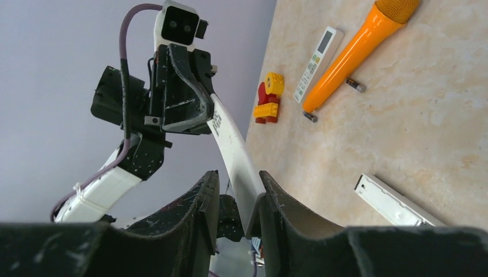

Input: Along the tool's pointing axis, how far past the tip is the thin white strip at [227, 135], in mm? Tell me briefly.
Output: Roughly 46 millimeters ahead of the tips.
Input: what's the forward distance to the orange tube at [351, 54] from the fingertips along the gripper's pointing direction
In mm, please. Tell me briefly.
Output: 253 millimeters more.
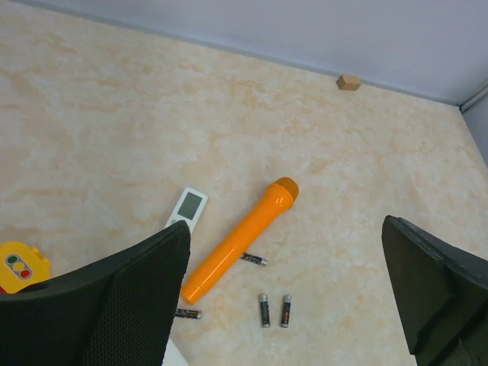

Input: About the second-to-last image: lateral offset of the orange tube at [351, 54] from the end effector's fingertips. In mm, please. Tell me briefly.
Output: Something like 165 millimeters right.
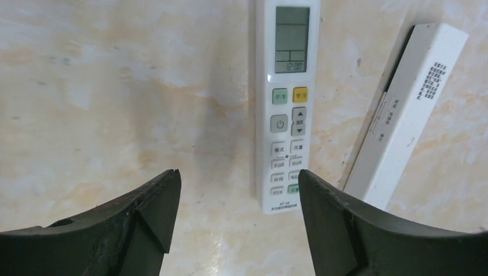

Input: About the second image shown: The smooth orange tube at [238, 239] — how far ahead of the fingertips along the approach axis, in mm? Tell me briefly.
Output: 149 millimeters from the fingertips.
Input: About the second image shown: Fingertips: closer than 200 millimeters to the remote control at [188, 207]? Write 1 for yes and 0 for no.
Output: 0
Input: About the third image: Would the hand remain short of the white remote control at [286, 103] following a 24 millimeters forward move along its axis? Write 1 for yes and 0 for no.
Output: 1
